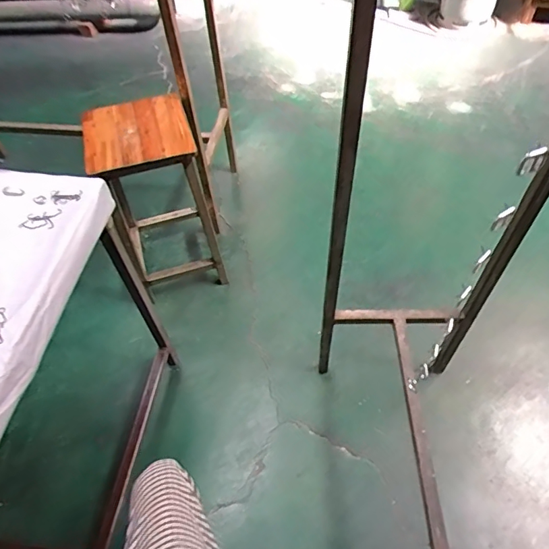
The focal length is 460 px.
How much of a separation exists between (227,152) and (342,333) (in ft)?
3.817

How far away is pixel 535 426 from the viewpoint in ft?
4.581

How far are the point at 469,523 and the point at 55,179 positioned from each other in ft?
4.437

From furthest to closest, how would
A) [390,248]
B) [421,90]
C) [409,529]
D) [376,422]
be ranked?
[421,90], [390,248], [376,422], [409,529]

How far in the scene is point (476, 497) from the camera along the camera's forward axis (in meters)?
1.283

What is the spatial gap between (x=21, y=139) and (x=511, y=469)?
2.307 metres

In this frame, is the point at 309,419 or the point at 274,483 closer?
the point at 274,483

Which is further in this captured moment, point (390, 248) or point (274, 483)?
point (390, 248)

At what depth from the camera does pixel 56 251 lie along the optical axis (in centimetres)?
85.4

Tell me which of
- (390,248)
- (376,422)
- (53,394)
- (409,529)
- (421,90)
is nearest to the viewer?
(409,529)

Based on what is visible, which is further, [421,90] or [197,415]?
[421,90]

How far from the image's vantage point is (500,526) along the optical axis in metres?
1.232

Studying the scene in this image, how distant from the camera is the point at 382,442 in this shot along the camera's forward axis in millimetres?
1417

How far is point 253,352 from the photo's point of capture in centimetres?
174.8

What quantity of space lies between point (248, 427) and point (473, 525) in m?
0.688

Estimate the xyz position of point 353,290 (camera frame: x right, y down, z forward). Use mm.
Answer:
(309, 62, 1816)

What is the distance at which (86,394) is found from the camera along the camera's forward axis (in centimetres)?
161.7

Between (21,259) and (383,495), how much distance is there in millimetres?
1119

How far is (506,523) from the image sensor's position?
4.057 ft

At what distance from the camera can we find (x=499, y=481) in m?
1.304

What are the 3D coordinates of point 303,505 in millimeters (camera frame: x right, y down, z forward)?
(83, 655, 1308)

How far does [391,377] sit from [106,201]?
3.420 ft

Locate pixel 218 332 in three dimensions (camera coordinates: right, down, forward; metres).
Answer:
(-0.222, 0.230, 1.820)
